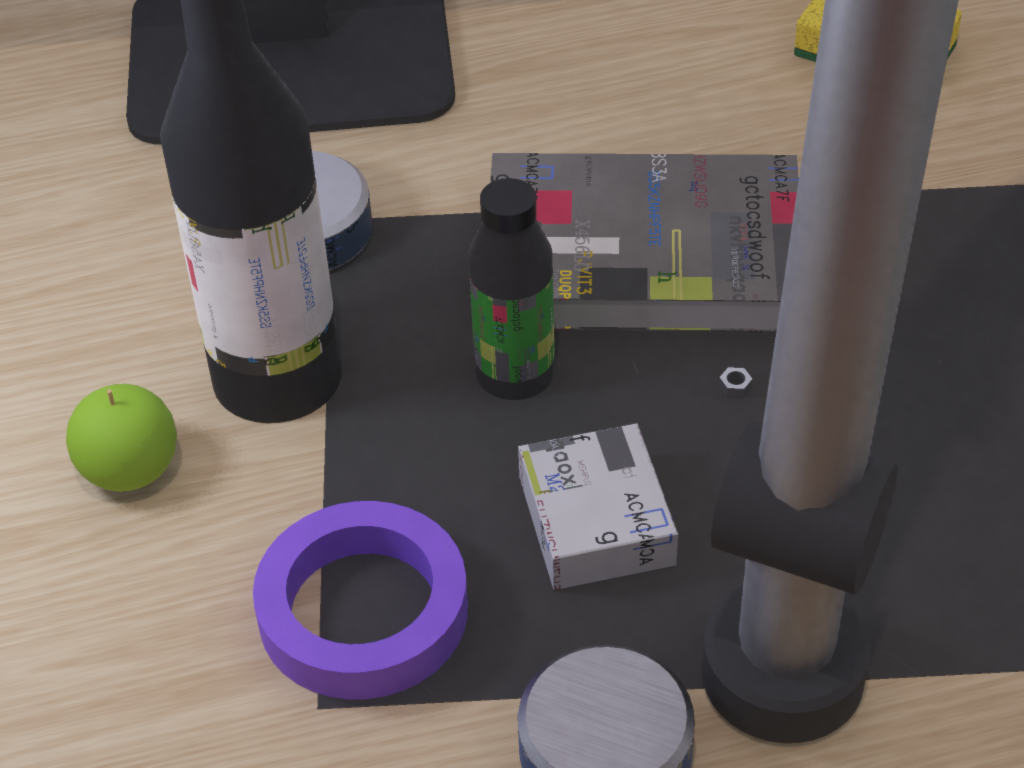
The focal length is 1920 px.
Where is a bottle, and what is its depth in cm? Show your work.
Location: (511, 293)
Opposite edges: (470, 289), (552, 288)
Size in pixels = √((552 − 470)² + (289 − 288)²) = 82 px
Real size ≈ 4.5 cm
Distance = focal length × real size ÷ size in pixels = 1920 × 4.5 ÷ 82 = 105.4 cm
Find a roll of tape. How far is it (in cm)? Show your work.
Location: (373, 659)
Opposite edges: (256, 616), (466, 584)
Size in pixels = √((466 − 256)² + (616 − 584)²) = 212 px
Real size ≈ 10.8 cm
Distance = focal length × real size ÷ size in pixels = 1920 × 10.8 ÷ 212 = 97.8 cm
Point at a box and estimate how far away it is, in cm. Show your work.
Location: (597, 506)
Opposite edges: (532, 519), (662, 492)
Size in pixels = √((662 − 532)² + (519 − 492)²) = 133 px
Real size ≈ 7.1 cm
Distance = focal length × real size ÷ size in pixels = 1920 × 7.1 ÷ 133 = 102.5 cm
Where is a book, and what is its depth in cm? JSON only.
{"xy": [663, 237], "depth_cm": 115.7}
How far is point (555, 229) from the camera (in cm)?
116.5
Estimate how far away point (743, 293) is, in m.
1.123
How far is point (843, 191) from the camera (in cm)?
73.3
